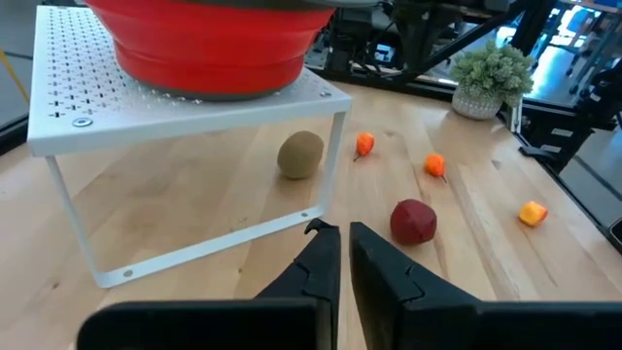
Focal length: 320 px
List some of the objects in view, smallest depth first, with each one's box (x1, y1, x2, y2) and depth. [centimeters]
red collapsible colander: [87, 0, 335, 100], 18.3 cm
white metal shelf rack: [28, 6, 351, 288], 19.7 cm
dark red beet: [391, 199, 437, 245], 30.8 cm
brown kiwi: [277, 130, 324, 180], 37.1 cm
green potted plant: [451, 41, 534, 120], 57.3 cm

